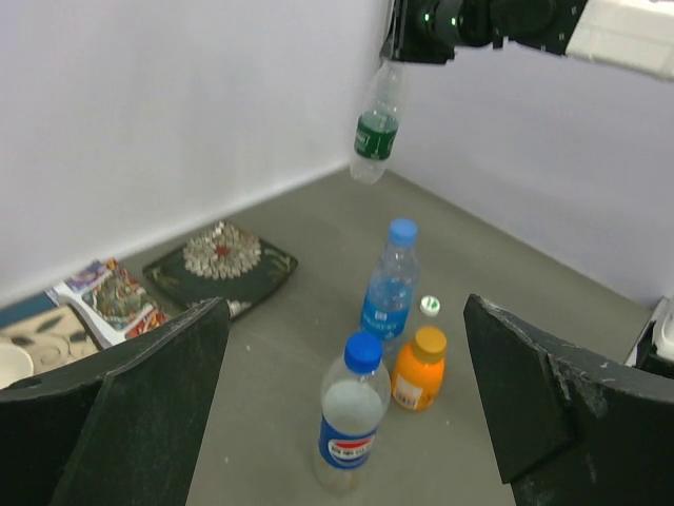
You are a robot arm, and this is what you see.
Q: distance between pixel (577, 465) and pixel (222, 63), in cm?
Answer:
77.7 centimeters
What's the camera's distance to pixel (222, 63), in cm?
Answer:
71.1 centimeters
Is the distance from the camera to pixel (345, 364) smaller than the distance from the camera to pixel (519, 304)?
Answer:
yes
Of pixel (91, 331) and pixel (577, 465), which sits deeper in the scene?
Answer:
pixel (91, 331)
How far is pixel (345, 364) located from pixel (91, 331), in cm?
Answer:
43.3 centimeters
